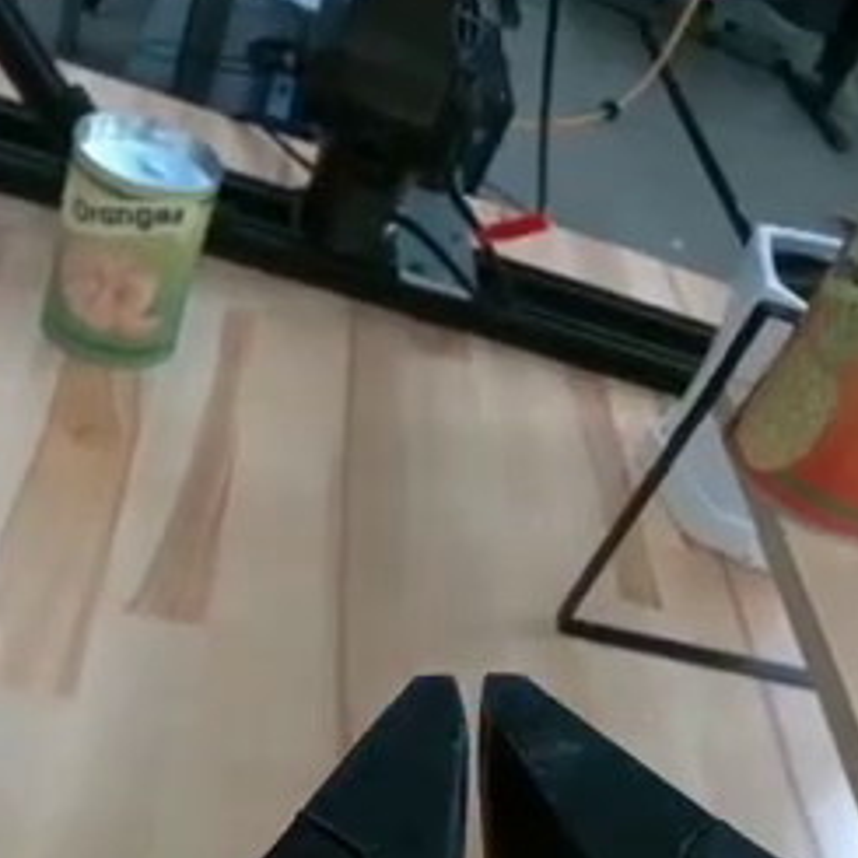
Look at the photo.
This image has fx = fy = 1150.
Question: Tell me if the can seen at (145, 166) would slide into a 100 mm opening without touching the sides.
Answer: yes

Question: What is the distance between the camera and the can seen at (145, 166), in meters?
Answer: about 0.501 m

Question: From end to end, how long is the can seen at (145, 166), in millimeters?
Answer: about 112 mm

